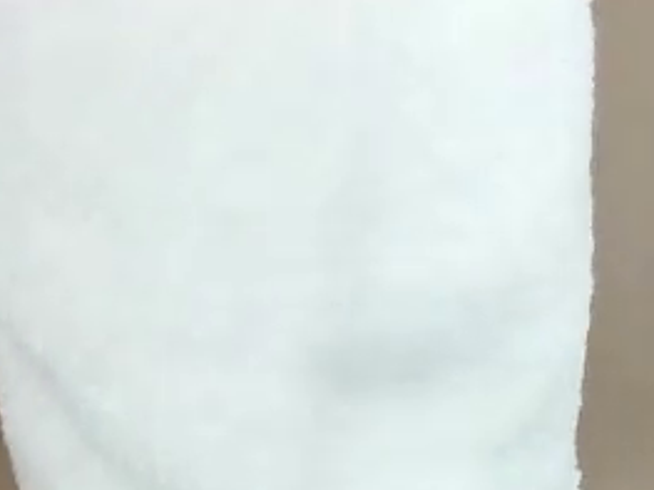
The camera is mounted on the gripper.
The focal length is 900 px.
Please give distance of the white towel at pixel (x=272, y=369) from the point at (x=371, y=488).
About 19 mm
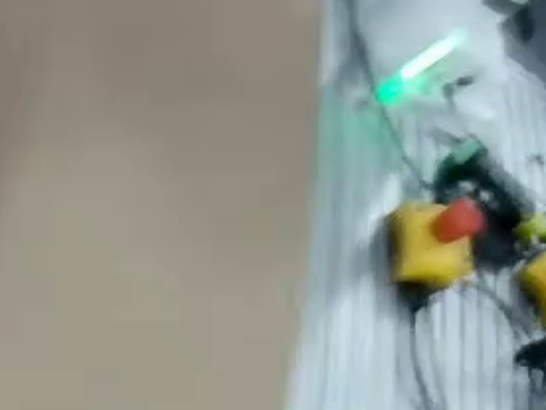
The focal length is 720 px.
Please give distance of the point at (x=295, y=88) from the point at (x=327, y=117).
About 220 mm
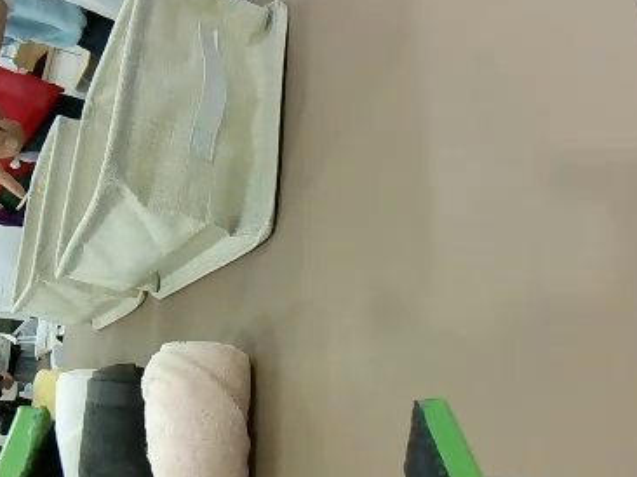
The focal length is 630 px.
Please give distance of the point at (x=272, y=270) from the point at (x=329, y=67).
About 151 mm
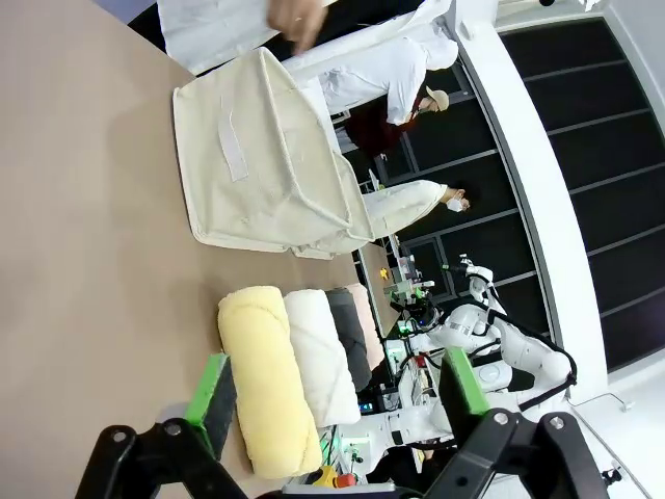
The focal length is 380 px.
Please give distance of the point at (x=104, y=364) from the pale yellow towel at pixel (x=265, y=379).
About 176 mm
